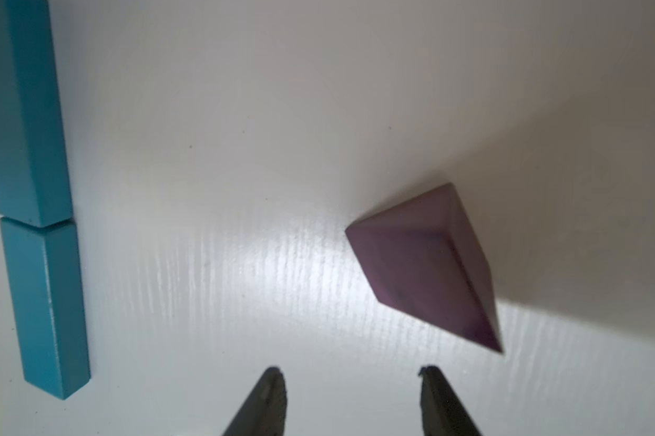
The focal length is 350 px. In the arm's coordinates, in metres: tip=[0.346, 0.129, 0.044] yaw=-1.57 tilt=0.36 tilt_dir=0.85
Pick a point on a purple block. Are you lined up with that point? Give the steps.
Purple block: at (418, 250)
Spot straight below the gripper: (376, 311)
Offset right in the image ≈ 0.015 m
Offset up in the image ≈ 0.033 m
Image right, in the arm's axes = (cos(yaw), sin(yaw)) = (cos(-1.57), sin(-1.57)) = (0.001, -1.000)
Image up, in the arm's axes = (-sin(yaw), cos(yaw)) = (1.000, 0.001)
Move = offset right * image right + offset up * image up = 0.015 * (0.001, -1.000) + 0.033 * (1.000, 0.001) = (0.033, -0.015) m
Goal = tip + move = (0.346, 0.129) + (0.033, -0.015) = (0.379, 0.114) m
Length of the move = sqrt(0.033^2 + (-0.015)^2) = 0.036 m
Lined up (within 0.02 m)? 0.036 >= 0.02, so no
